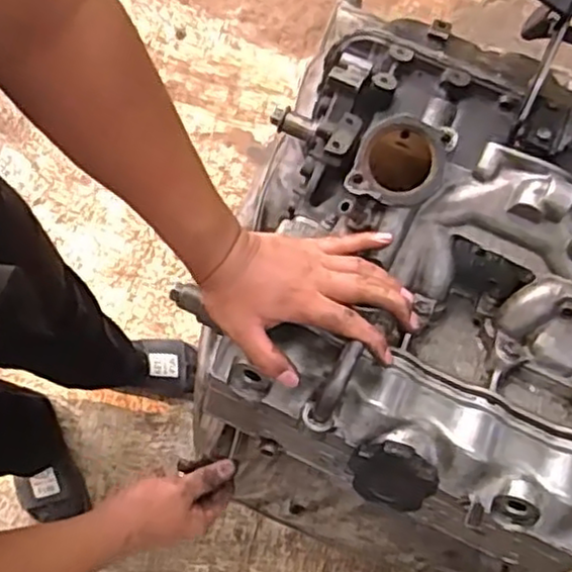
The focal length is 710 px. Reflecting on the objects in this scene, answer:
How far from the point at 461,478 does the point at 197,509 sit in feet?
0.719

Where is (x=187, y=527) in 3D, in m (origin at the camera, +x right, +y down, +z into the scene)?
(-0.082, 0.200, 0.578)

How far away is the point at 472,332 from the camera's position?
1.868ft

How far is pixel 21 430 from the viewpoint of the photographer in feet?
3.424

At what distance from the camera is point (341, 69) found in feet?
2.207

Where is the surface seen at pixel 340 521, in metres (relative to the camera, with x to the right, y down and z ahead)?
(0.057, 0.259, 0.768)

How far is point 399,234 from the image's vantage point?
0.529 m

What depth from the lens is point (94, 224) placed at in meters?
1.400

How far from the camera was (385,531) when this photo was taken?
0.758 meters

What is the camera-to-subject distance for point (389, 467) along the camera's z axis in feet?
1.646

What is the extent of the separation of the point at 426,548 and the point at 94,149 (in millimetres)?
557

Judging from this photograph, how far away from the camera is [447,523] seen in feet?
1.825

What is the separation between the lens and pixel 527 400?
0.538m

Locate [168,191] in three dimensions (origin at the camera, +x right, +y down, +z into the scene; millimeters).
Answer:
(-76, -59, 453)

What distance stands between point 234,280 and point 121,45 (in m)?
0.189
